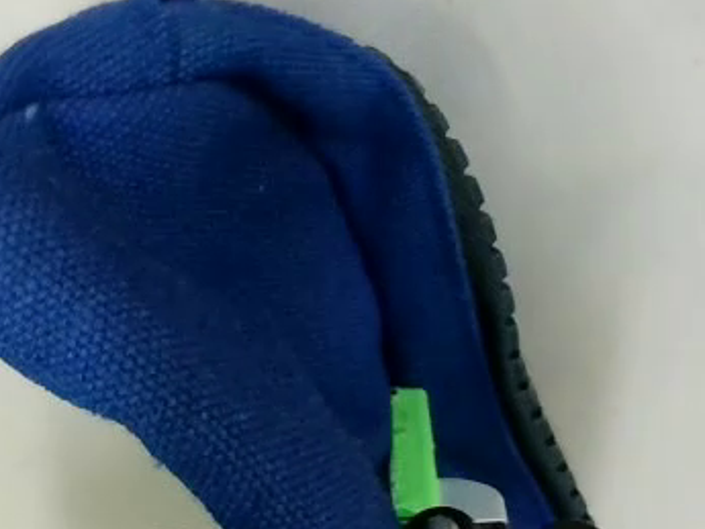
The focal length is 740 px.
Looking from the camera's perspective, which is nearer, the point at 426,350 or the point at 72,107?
the point at 72,107

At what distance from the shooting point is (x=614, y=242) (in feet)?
0.52

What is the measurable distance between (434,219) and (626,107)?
0.06m

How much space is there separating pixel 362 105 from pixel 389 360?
0.152 ft

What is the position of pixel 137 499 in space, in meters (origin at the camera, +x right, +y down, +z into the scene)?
(-0.052, 0.057, 0.169)

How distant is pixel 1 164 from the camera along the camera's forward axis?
79mm

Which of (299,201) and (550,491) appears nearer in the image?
(299,201)

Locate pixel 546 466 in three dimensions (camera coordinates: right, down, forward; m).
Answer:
(0.039, 0.041, 0.143)

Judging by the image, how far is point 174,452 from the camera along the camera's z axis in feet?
0.27

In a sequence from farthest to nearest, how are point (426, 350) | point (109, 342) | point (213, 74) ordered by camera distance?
point (426, 350), point (213, 74), point (109, 342)

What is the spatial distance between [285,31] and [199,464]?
0.06 m

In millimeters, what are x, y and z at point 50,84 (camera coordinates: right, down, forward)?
(-40, -24, 90)

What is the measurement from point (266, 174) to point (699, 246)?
0.11m

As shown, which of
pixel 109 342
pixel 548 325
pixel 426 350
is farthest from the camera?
pixel 548 325

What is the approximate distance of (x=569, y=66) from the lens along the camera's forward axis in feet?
0.49

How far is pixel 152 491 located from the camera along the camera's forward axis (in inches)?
6.62

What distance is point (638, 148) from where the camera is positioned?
0.15 metres

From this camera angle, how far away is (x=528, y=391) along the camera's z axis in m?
0.14

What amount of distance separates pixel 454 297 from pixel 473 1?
0.06m

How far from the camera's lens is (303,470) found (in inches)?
3.40

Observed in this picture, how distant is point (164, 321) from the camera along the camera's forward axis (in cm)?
8.0

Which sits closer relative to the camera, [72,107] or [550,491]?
[72,107]
